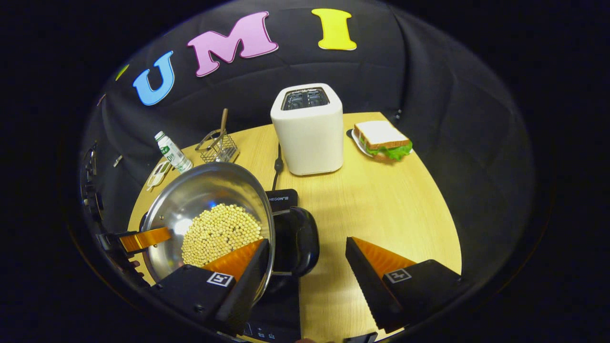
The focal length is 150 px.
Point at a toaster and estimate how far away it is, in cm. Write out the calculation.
Pixel: (310, 131)
Edge pixels: (276, 134), (343, 124)
Size in the image = √((343 − 276)² + (134 − 124)²) = 68 px
True size ≈ 11.5 cm
Depth = focal length × true size / size in the image = 150 × 11.5 / 68 = 25.4 cm
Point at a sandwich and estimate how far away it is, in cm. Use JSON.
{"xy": [383, 138], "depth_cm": 31.4}
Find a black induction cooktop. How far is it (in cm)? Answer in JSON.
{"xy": [281, 200], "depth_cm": 24.6}
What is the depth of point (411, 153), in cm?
33.1
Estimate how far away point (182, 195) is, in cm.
21.4
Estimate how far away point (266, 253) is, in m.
0.117
